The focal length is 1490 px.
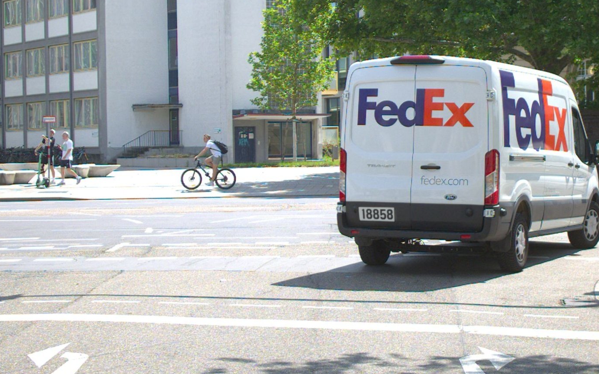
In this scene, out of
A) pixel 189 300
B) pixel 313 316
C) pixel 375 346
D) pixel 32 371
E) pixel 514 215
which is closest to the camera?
pixel 32 371

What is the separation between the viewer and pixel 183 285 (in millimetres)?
16304

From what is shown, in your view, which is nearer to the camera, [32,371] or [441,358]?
[32,371]

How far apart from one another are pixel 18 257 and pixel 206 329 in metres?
8.65

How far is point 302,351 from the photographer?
1120 centimetres

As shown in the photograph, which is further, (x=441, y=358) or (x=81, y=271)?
(x=81, y=271)

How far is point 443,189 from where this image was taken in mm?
16775

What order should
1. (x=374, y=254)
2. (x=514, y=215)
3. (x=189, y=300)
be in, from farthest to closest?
(x=374, y=254), (x=514, y=215), (x=189, y=300)

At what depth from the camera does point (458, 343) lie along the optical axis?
11.6m

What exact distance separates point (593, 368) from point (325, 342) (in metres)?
2.18

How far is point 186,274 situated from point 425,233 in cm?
286

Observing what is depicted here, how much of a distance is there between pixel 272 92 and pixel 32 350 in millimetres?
68407

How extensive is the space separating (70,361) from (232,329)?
213cm

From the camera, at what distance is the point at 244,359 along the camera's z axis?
1067 cm

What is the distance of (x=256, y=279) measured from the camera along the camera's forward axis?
17011 millimetres

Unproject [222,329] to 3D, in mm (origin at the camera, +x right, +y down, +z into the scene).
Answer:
(-646, 1180, 12443)

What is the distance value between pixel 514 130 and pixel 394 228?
1.76 metres

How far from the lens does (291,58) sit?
65.7 meters

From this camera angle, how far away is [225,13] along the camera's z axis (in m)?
78.9

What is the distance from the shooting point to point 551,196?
18.4m

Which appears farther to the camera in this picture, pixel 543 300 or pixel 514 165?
pixel 514 165

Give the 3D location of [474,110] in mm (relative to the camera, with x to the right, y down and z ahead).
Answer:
(1976, -855, 16718)

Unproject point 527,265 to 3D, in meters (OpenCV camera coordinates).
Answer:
(2.66, 0.91, 17.36)
